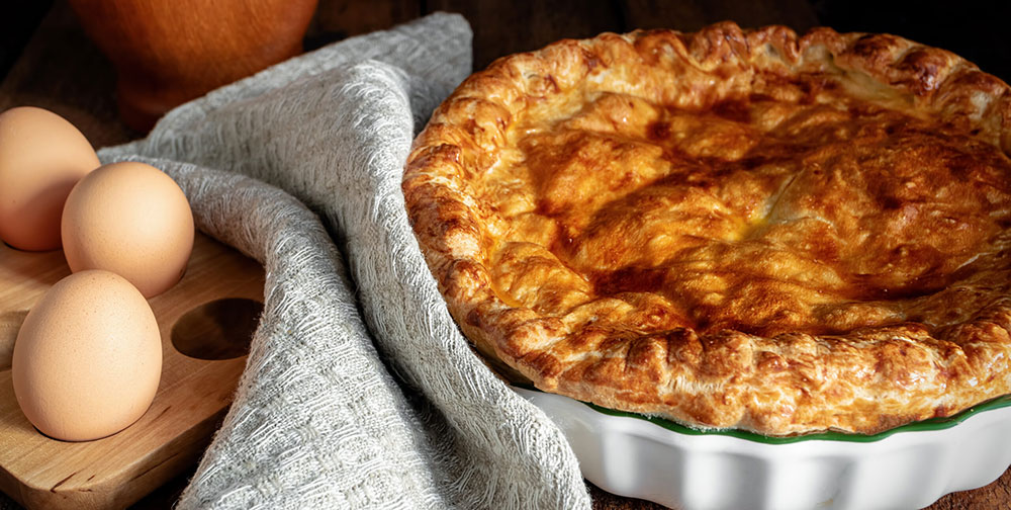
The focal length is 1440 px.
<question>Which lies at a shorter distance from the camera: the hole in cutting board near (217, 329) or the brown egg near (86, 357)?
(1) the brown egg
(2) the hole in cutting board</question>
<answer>(1)</answer>
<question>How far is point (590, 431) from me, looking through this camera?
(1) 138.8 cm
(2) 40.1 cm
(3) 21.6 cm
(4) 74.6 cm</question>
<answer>(2)</answer>
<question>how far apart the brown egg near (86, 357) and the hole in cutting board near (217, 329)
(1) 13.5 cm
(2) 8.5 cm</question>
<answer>(2)</answer>
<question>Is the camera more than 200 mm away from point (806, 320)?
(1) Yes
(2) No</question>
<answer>(1)</answer>
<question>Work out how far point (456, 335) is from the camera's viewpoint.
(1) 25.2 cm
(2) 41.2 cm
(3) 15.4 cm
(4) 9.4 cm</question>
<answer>(2)</answer>
